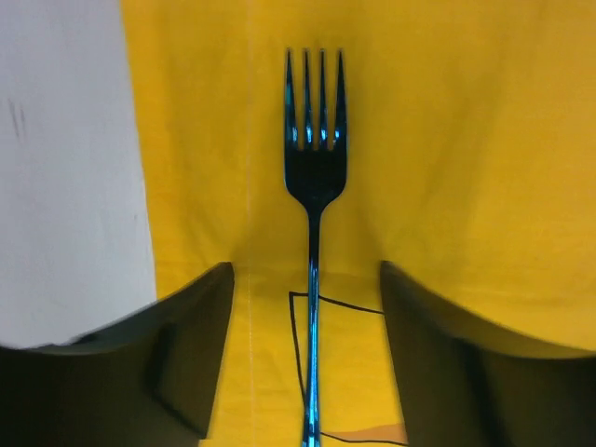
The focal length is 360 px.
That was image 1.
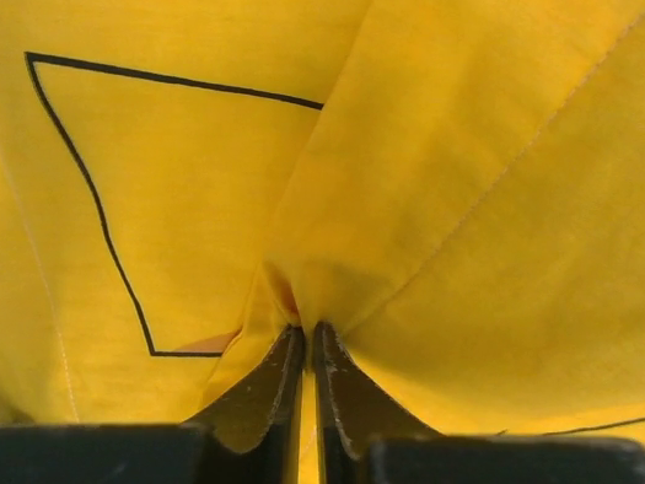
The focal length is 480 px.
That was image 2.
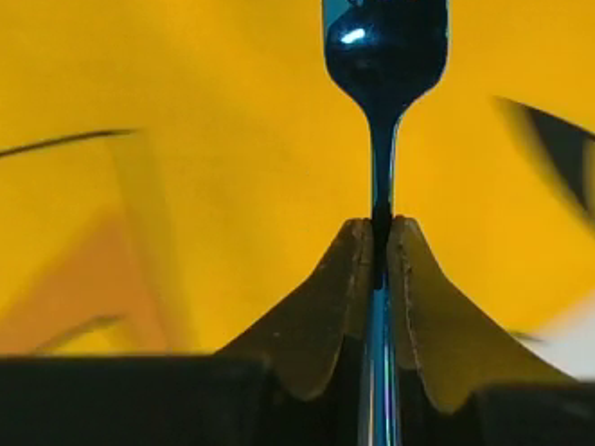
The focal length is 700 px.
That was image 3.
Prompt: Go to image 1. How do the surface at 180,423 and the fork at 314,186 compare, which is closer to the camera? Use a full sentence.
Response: When the surface at 180,423 and the fork at 314,186 are compared by distance to the camera, the closer is the surface at 180,423.

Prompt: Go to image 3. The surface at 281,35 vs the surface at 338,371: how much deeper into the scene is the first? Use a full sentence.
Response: How much farther the surface at 281,35 is than the surface at 338,371 from the camera: 5.9 inches.

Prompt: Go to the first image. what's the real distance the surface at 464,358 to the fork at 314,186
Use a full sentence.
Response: The fork at 314,186 lies at a distance from the surface at 464,358 of about 3.5 inches.

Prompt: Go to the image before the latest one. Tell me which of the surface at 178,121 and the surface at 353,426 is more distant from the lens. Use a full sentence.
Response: Between the surface at 178,121 and the surface at 353,426, the one lying at greater depth is the surface at 178,121.

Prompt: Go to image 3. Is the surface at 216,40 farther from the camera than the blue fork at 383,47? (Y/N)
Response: Y

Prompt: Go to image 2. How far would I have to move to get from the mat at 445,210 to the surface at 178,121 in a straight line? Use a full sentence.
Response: As the crow flies, the mat at 445,210 to the surface at 178,121 is 2.8 inches.

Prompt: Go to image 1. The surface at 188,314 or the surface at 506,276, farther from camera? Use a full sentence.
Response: When the surface at 188,314 and the surface at 506,276 are compared by camera distance, the farther is the surface at 506,276.

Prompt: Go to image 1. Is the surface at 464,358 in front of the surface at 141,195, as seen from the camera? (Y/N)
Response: Y

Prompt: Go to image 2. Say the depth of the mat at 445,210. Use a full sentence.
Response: The z-distance from the camera to the mat at 445,210 is 4.9 inches.

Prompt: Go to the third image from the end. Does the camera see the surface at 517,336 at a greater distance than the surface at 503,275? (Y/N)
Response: N

